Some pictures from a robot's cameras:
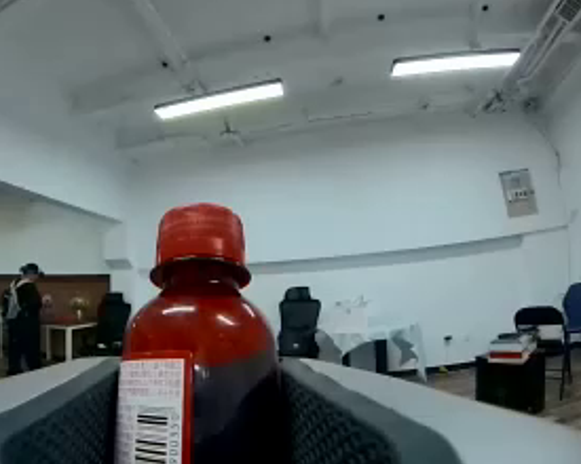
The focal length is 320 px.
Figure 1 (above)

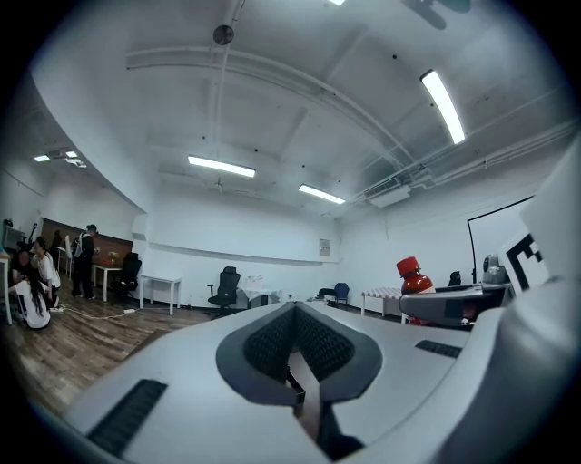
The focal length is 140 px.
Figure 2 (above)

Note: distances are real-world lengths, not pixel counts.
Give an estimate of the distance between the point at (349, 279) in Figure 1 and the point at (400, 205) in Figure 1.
112 cm
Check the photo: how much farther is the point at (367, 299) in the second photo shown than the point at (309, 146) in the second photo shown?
100 cm
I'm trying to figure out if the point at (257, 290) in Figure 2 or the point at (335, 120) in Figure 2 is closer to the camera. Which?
the point at (335, 120) in Figure 2
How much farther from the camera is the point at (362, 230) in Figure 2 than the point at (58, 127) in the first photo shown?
144 cm
